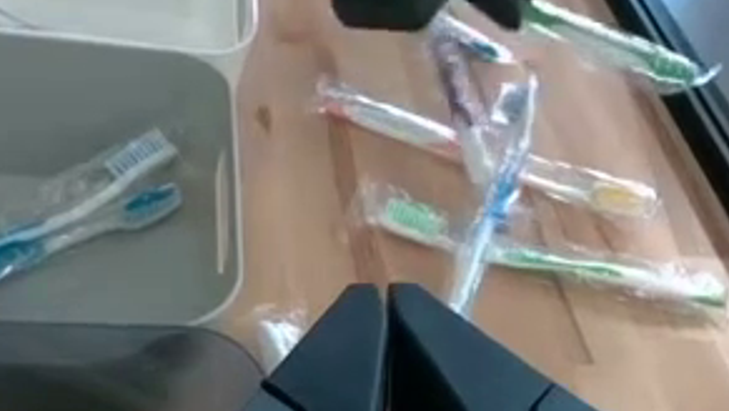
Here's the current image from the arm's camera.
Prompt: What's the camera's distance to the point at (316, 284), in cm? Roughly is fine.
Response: 38 cm

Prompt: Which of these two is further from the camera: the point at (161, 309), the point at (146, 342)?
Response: the point at (161, 309)

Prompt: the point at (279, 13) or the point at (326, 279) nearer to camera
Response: the point at (326, 279)

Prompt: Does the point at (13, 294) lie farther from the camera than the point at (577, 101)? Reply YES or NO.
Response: NO

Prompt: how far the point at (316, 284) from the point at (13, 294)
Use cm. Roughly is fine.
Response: 13 cm

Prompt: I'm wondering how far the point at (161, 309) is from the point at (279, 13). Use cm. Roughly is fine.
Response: 24 cm

